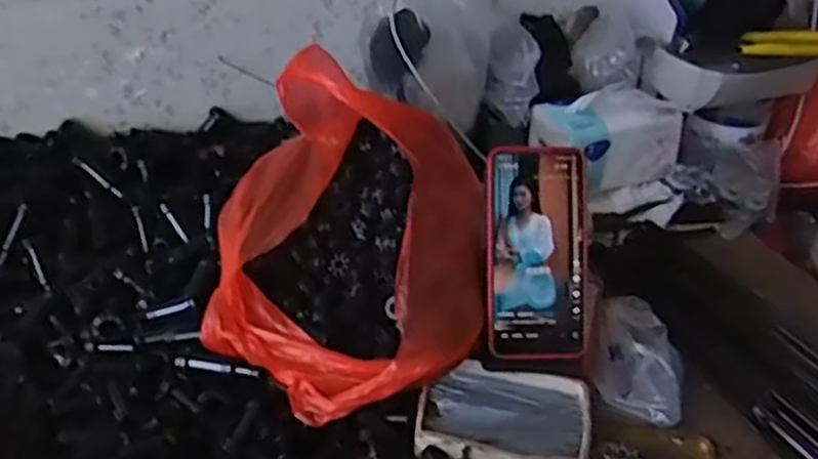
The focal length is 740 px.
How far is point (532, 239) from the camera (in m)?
0.573
